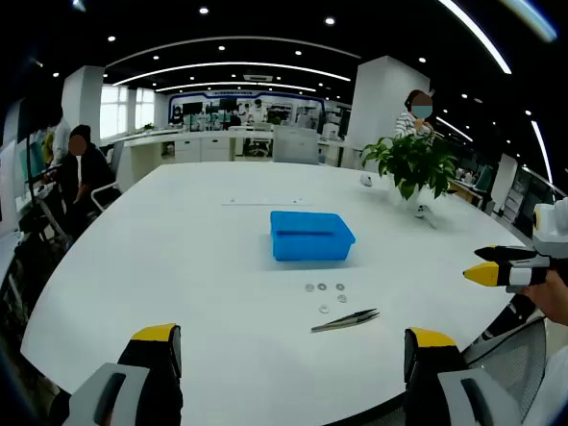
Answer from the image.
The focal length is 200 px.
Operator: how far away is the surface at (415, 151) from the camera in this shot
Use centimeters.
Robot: 61.1 cm.
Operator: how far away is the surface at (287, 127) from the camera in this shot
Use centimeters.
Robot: 179.6 cm.
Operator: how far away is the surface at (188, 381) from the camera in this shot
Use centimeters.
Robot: 16.2 cm.
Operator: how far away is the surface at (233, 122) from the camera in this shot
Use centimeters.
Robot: 493.0 cm.
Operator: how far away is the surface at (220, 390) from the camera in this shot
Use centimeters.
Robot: 16.0 cm.
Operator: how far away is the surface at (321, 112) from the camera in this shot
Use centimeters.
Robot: 485.8 cm.
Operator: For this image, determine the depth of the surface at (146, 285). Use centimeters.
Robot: 28.7 cm.
